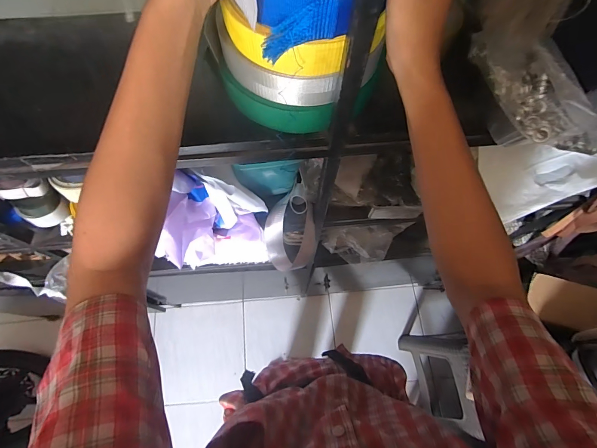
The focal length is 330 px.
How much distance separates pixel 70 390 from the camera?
0.195 meters

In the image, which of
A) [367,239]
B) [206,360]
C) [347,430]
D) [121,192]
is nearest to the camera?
[121,192]

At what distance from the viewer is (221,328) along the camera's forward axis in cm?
146.4

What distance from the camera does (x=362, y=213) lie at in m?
0.665

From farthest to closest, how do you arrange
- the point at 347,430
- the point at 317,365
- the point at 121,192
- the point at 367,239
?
the point at 367,239
the point at 317,365
the point at 347,430
the point at 121,192

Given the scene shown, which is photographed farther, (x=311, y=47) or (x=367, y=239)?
(x=367, y=239)

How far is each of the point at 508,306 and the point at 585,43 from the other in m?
0.239

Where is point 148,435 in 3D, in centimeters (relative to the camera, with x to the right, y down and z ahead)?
(-9.5, 13.4, 20.2)

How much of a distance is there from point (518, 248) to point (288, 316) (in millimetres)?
932

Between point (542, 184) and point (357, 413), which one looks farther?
point (542, 184)

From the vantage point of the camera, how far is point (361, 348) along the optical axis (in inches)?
57.31

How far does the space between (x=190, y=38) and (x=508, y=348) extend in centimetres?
36.2

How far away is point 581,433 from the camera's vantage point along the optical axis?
21.2 centimetres

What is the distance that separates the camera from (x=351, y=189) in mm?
571

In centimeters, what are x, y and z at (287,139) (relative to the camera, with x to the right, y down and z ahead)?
(-1.3, -10.2, 39.3)

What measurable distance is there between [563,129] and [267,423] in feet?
1.318

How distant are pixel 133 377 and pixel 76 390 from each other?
0.104ft

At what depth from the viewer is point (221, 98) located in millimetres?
395

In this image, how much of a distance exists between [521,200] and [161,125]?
1.859 feet

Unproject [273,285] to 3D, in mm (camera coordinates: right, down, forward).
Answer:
(-117, 288, 1511)

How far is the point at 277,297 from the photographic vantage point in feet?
4.917

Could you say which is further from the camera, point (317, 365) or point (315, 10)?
point (317, 365)

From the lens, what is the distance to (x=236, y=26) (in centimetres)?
31.6
